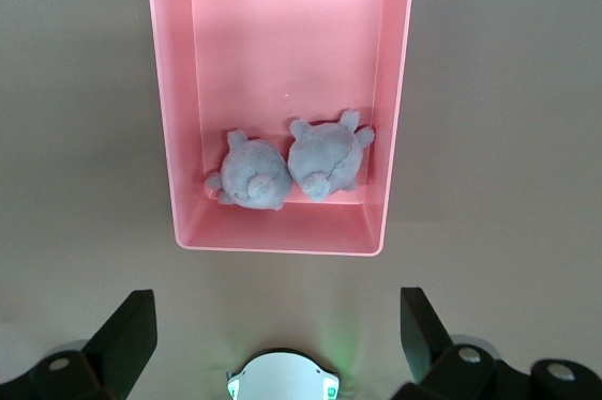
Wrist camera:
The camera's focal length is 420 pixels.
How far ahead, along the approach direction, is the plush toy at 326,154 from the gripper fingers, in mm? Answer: 312 mm
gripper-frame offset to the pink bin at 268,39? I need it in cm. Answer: left: 3.0 cm, then up: 14.6 cm, then forward: 34.1 cm
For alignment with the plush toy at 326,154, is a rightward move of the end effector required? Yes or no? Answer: yes
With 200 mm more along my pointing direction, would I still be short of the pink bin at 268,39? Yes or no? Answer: yes
